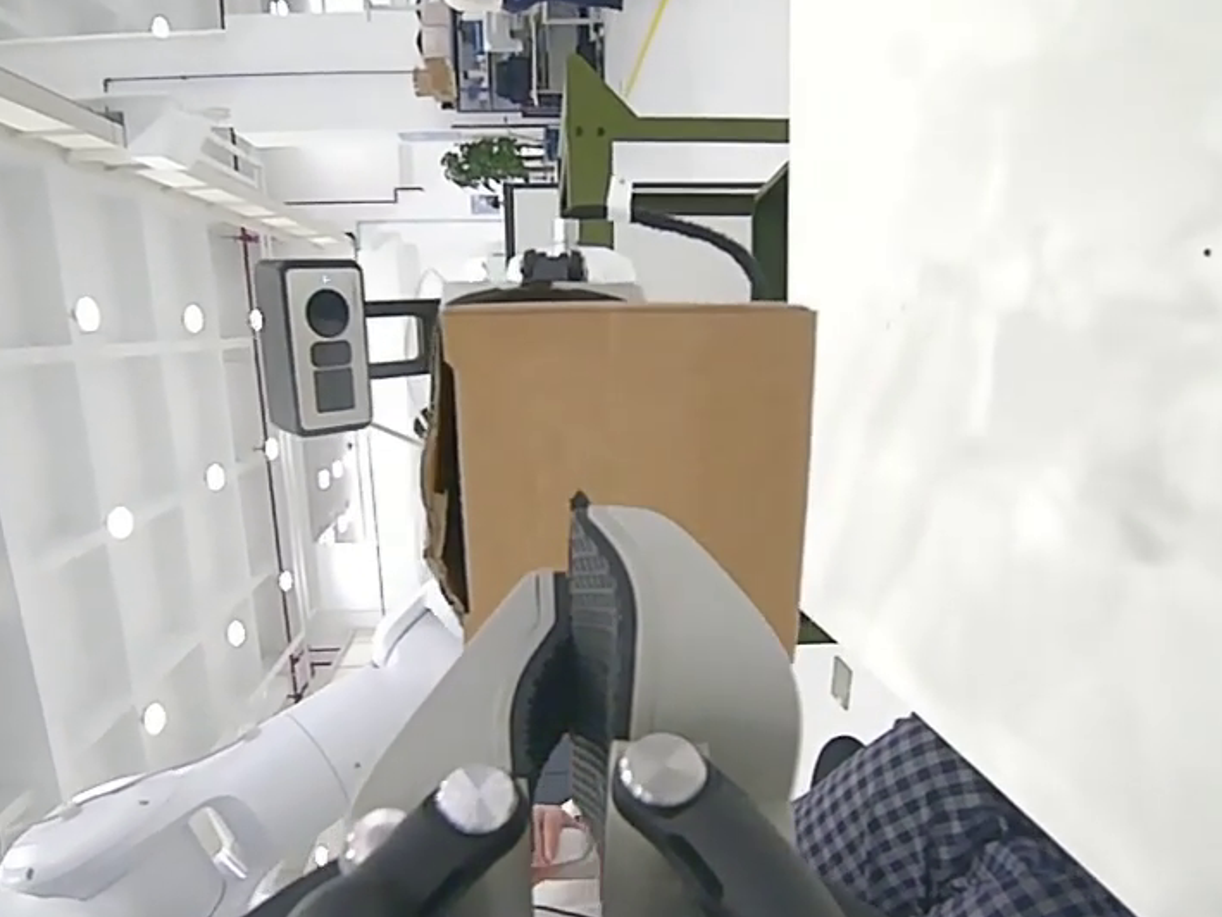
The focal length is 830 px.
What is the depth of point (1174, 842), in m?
0.311
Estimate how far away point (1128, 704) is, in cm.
33.4
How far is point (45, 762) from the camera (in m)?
4.550
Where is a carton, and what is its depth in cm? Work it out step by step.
Position in the image: (628, 449)
Endpoints: (461, 467), (807, 478)
Span in the image = √((807 − 461)² + (478 − 467)²) = 346 px
True span ≈ 7.6 cm
Distance = focal length × true span ÷ span in the image = 830 × 7.6 ÷ 346 = 18.2 cm
